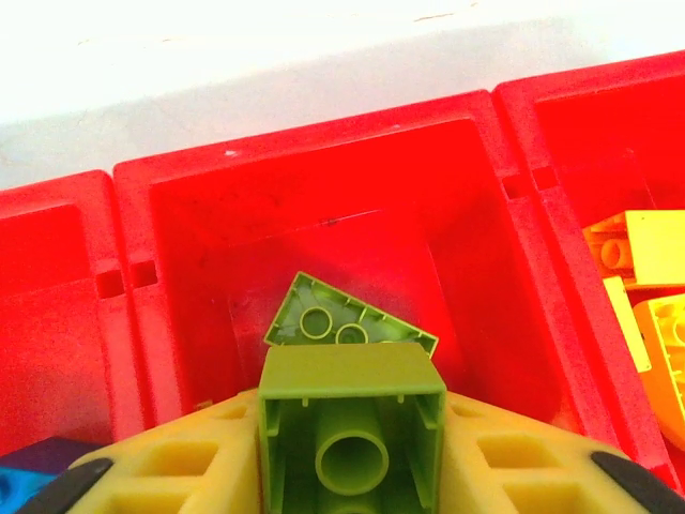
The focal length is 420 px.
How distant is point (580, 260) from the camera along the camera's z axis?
12.1 cm

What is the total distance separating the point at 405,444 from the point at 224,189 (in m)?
0.095

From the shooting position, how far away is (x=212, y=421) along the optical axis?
0.250 feet

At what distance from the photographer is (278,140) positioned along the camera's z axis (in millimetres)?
127

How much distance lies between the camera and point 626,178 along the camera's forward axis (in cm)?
21.3

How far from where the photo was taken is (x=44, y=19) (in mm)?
217

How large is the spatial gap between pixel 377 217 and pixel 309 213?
3.6 centimetres

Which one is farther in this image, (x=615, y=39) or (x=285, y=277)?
(x=615, y=39)

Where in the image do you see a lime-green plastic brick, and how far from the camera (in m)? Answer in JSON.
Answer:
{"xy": [352, 411], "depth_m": 0.077}

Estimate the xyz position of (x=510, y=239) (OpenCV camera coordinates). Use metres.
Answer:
(0.051, -0.005, 0.128)

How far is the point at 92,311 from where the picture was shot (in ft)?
0.605

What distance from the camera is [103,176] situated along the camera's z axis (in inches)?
4.77

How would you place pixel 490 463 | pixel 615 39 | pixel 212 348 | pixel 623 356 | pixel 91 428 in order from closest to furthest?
pixel 490 463, pixel 623 356, pixel 212 348, pixel 91 428, pixel 615 39

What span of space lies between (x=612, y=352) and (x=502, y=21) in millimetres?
201

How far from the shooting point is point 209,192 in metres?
0.135

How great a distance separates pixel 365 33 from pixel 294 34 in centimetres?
3.8

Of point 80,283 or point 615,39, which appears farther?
point 615,39

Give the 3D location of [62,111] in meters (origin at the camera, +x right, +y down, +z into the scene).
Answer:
(-0.139, -0.072, 0.207)

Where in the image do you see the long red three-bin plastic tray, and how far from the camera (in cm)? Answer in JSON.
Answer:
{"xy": [322, 172], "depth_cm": 14.5}
